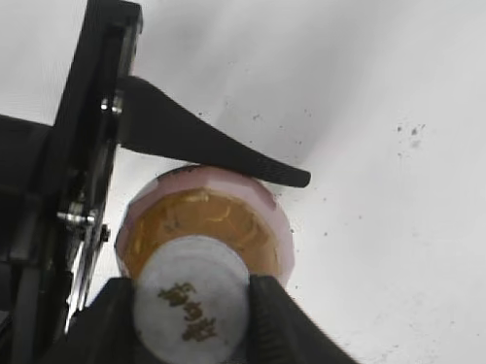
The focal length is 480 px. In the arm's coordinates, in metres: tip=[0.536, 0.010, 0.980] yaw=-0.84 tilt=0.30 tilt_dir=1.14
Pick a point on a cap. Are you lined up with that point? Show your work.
Cap: at (191, 314)
Going straight down, the gripper lands at: (193, 315)
Offset right in the image ≈ 0.002 m
Offset up in the image ≈ 0.005 m
Image right, in the arm's axes = (cos(yaw), sin(yaw)) = (cos(-0.84), sin(-0.84)) = (0.667, -0.745)
Image up, in the arm's axes = (-sin(yaw), cos(yaw)) = (0.745, 0.667)
Move = offset right × image right + offset up × image up = 0.002 × (0.667, -0.745) + 0.005 × (0.745, 0.667) = (0.005, 0.002) m
New position = tip + move = (0.536, 0.010) + (0.005, 0.002) = (0.541, 0.012) m
Distance to move = √(0.005² + 0.002²) = 0.005 m
Lined up (within 0.02 m)? 0.005 < 0.02, so yes
